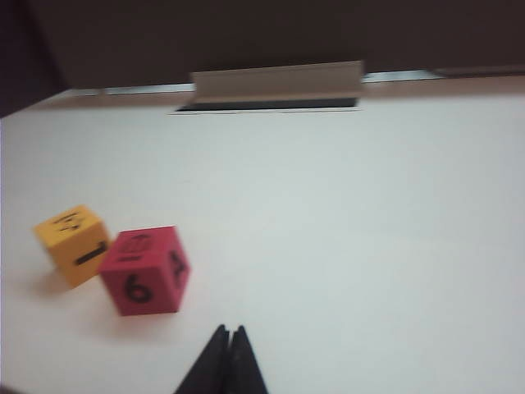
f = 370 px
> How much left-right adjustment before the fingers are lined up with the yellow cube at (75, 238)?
left 16.6 cm
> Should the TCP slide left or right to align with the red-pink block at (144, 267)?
left
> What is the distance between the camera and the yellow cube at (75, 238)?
~33.5 cm
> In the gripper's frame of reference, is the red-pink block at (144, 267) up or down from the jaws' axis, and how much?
down 10.9 cm
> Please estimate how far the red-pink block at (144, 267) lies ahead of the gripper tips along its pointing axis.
~14.5 cm
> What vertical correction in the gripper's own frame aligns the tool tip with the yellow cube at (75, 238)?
down 12.6 cm
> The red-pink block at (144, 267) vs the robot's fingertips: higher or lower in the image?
higher
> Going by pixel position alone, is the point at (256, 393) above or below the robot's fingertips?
below
